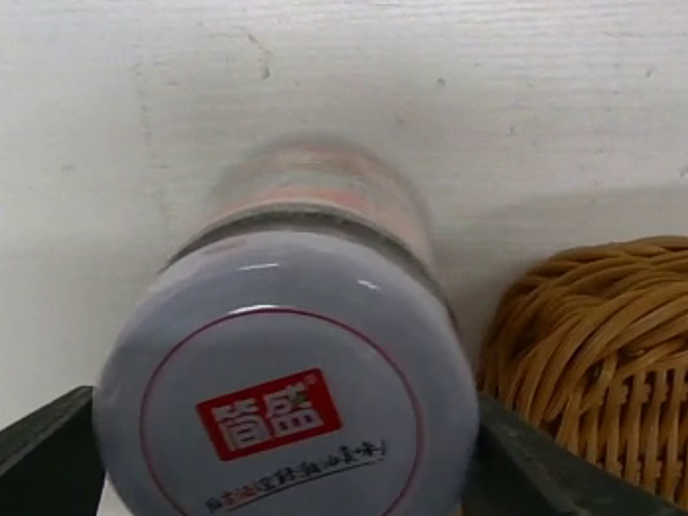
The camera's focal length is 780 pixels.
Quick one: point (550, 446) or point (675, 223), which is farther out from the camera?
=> point (675, 223)
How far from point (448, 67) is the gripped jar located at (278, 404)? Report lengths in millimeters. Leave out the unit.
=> 111
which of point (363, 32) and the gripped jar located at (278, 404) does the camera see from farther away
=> point (363, 32)
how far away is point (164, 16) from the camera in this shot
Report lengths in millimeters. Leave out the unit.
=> 192
